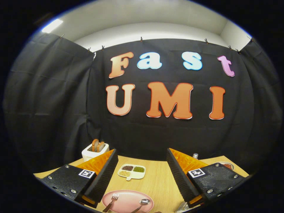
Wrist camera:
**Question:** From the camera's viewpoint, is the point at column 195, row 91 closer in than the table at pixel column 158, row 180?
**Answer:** No

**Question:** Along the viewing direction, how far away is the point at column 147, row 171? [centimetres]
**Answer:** The camera is 48.1 cm from the point at column 147, row 171.

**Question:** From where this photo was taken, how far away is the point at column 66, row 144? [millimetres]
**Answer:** I'd estimate 670 mm.

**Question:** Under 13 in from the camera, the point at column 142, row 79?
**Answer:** No

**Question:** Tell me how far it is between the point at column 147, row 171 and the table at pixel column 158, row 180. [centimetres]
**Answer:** Straight line: 12.4 cm.

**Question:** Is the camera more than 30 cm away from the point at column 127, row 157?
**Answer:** Yes

